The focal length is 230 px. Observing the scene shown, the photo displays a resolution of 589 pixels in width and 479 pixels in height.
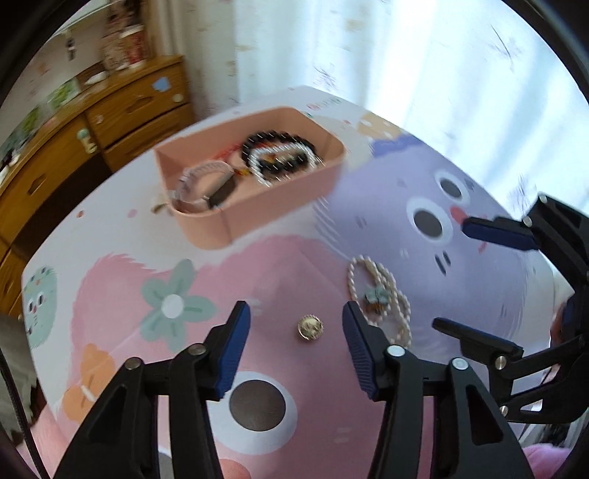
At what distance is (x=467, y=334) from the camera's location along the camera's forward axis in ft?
0.28

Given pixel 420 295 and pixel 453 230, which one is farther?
pixel 453 230

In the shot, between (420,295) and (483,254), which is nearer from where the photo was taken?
(420,295)

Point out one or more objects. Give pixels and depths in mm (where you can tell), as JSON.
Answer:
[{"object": "pearl necklace", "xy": [379, 291]}, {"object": "black bead bracelet", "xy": [280, 142]}, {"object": "watch", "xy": [206, 184]}, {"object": "pink tray", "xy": [280, 206], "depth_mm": 200}]

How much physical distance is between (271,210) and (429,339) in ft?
0.60

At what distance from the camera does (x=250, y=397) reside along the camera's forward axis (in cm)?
13.7

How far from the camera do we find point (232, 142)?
251 mm

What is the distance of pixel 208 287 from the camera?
17.7cm

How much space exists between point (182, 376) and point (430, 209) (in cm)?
28.5

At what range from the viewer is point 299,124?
0.821 ft

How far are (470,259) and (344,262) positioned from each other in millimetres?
162

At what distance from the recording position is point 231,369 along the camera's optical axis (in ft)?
0.26

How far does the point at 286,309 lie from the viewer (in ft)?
0.57

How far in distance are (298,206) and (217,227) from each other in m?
0.08

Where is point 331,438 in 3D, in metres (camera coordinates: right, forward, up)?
(0.028, 0.123, -0.139)

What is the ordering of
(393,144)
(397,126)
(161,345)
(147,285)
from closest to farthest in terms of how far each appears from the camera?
(161,345), (147,285), (393,144), (397,126)

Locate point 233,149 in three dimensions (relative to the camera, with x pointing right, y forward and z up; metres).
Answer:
(-0.075, 0.257, 0.126)

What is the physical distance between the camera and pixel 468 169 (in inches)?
11.24
